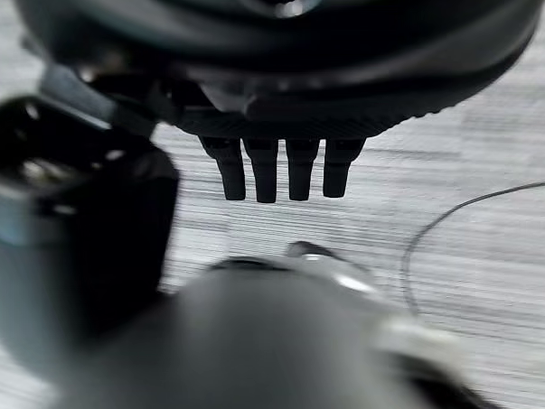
The spot at [210, 226] or the spot at [42, 88], which one's closer?
The spot at [42, 88].
Could you estimate how far the spot at [521, 250] is from the camera? I need it in centimetres. Roughly is fine.
52 centimeters.
So how far is the spot at [210, 226] from the spot at [521, 250]? I need it in centimetres. Roughly is fine.
65 centimeters.
the camera and the spot at [386, 163] less than 100 centimeters apart?
Yes.
Based on this photo, what's the distance between the spot at [474, 183] and the spot at [358, 171]? I need it in centimetres. Roughly is fine.
22 centimeters.
How far off is the spot at [42, 88] from the spot at [418, 298]? I need it in centimetres. Roughly is fine.
64 centimeters.
